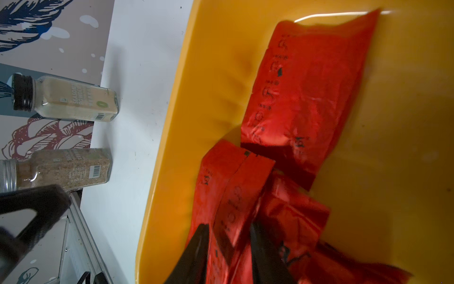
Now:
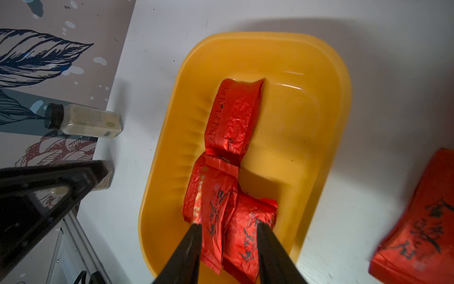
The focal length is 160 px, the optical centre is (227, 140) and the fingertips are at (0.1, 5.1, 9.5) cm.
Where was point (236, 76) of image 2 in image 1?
[306, 13]
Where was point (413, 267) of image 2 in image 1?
out of view
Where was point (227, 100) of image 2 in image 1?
[291, 61]
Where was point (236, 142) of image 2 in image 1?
[312, 144]
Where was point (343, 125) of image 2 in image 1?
out of view
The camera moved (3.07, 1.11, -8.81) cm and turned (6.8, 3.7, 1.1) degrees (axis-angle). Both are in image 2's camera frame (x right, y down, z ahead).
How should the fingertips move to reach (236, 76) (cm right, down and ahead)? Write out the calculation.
Match in image 1: (306, 13)
Lens distortion: small
Without the rotation = (306, 13) rotated by (-6.8, -3.7, -1.1) degrees = (286, 43)
Disparity in x = 286 - 236 = 50 px
Pixels from centre = 286 - 227 = 59 px
Depth = (focal length * move right - pixels from centre * move ahead) / disparity = (160 * 3.07 - 59 * (-8.81)) / 50 = (491.2 - (-519.79)) / 50 = 1010.99 / 50 = 20.2 cm
Right of the camera ~ 1.2 cm
Down from the camera ~ -7.5 cm
Offset = (right, down, depth) - fingertips = (1.2, -7.5, 20.2) - (0.1, 5.1, 9.5) = (1.1, -12.6, 10.7) cm
Is that point where the fingertips would close? no
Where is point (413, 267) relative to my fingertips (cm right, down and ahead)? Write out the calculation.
Match in image 1: out of view, so can't triangulate
Depth ~ 11.7 cm
Right of the camera ~ 13.7 cm
Down from the camera ~ 8.7 cm
Offset = (right, down, depth) - fingertips = (13.7, 8.7, 11.7) - (0.1, 5.1, 9.5) = (13.6, 3.6, 2.2) cm
Is that point where the fingertips would close? no
